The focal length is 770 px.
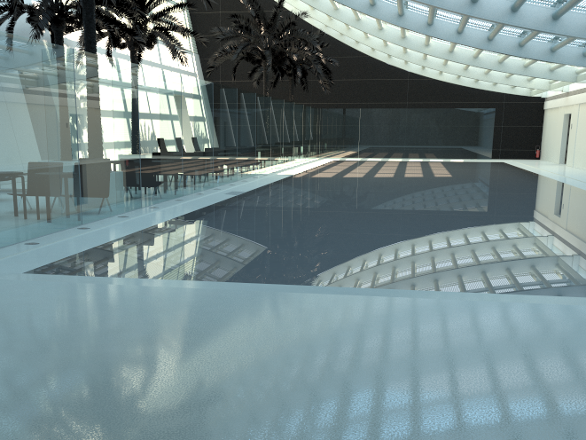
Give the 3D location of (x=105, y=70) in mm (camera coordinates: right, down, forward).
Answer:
(-3127, -2464, 13218)

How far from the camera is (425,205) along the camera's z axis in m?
16.7

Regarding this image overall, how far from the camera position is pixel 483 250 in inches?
406

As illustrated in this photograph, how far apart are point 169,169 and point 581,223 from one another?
8264 millimetres

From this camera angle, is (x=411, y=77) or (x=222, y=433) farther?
(x=411, y=77)

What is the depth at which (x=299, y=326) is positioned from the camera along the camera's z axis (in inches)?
234

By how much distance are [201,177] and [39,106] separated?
341 inches

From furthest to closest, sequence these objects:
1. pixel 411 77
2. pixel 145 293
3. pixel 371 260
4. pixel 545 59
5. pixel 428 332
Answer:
pixel 411 77 > pixel 545 59 > pixel 371 260 > pixel 145 293 > pixel 428 332

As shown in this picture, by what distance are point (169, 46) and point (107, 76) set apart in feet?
44.1

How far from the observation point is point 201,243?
10.7 meters

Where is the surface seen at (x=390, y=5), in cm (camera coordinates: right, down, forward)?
(303, -664, 2578)

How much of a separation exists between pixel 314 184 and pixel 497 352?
17.6 metres

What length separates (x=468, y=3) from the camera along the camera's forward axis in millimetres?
19611

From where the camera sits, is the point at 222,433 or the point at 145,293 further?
the point at 145,293

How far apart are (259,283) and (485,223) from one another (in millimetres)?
6707

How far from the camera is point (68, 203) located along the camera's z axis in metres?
11.7

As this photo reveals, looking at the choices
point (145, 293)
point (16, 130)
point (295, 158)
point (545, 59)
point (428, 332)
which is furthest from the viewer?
point (295, 158)

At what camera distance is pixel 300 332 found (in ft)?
18.9

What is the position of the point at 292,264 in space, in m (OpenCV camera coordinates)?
(-0.01, 0.52, 9.02)

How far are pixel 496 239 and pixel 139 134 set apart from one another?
7058mm

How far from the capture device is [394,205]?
654 inches

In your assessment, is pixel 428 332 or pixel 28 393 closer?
pixel 28 393

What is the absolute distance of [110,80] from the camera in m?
13.4
